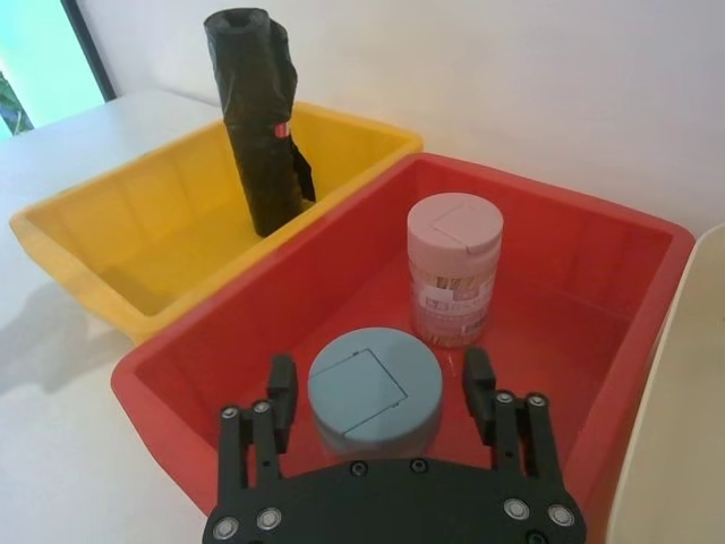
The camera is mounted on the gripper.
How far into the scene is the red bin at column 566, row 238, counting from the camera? About 26.6 cm
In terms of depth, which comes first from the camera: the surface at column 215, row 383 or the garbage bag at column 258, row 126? The surface at column 215, row 383
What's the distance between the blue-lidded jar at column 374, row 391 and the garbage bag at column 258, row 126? About 21.4 cm
